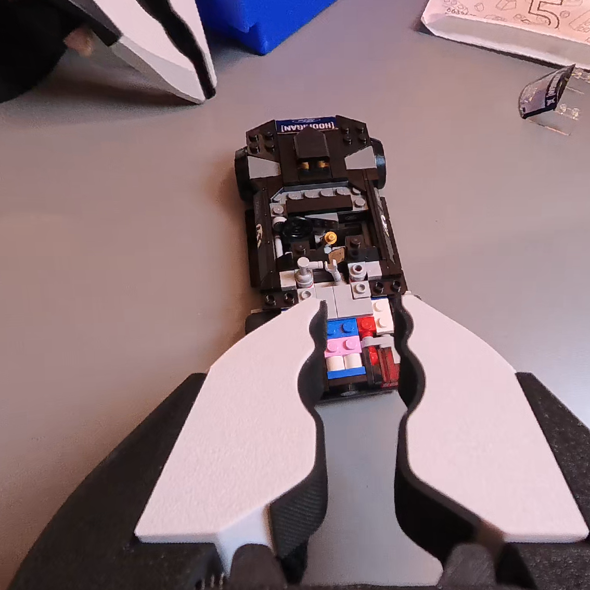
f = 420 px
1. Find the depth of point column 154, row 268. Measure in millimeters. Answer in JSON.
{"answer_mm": 232}
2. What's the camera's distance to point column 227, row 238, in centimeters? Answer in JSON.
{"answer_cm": 23.8}
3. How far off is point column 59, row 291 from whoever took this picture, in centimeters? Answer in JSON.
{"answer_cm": 23.0}
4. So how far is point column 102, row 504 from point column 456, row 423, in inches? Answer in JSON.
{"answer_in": 2.5}
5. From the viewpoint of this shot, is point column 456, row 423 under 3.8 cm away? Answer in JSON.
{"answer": false}
